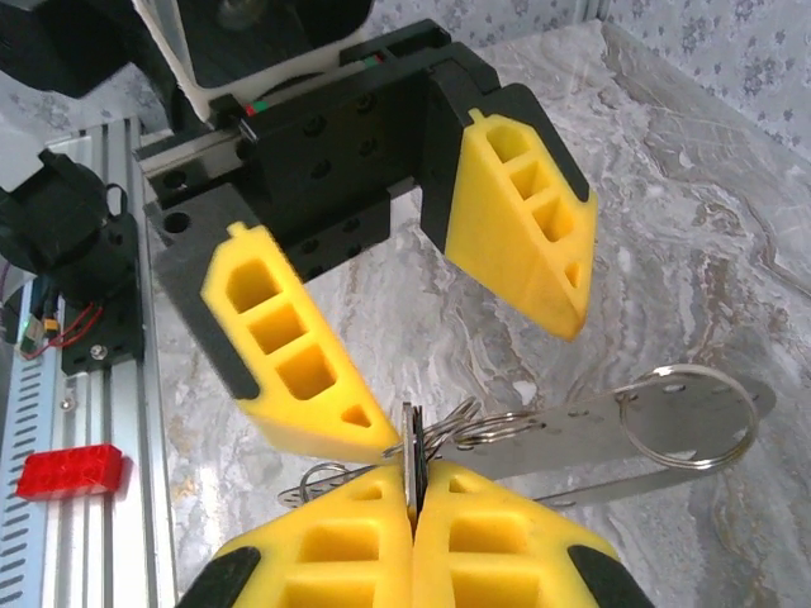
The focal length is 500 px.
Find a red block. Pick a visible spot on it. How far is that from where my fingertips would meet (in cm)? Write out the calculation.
Where the fingertips would meet: at (412, 491), depth: about 9.3 cm
Red block: at (77, 471), depth: about 37.1 cm
Forward = object depth - fingertip depth = 37.1 - 9.3 = 27.8 cm
Right of the fingertips: about -25.0 cm
Down from the fingertips: about 9.1 cm
Straight-line distance = sqrt(forward^2 + right^2 + down^2) = sqrt(27.8^2 + (-25.0)^2 + 9.1^2) = 38.5 cm
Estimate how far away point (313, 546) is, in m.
0.070
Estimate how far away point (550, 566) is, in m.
0.059
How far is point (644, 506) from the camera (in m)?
0.352
